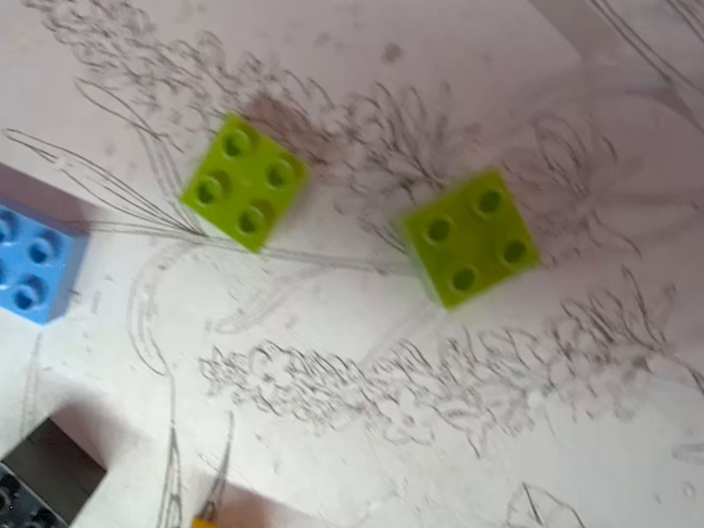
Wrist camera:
the surface at (468, 525) distance from viewpoint: 0.22 m.
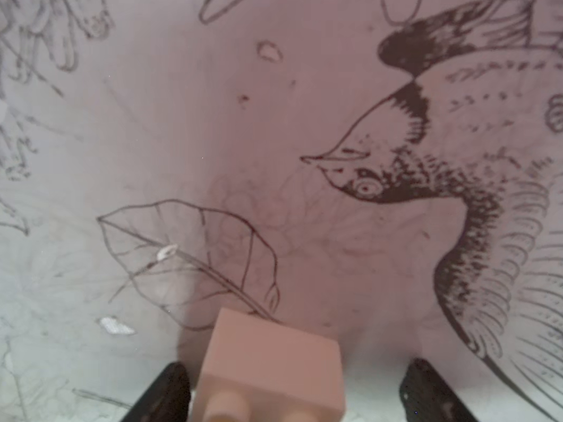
the surface at (159, 299) distance from viewpoint: 0.09 m.
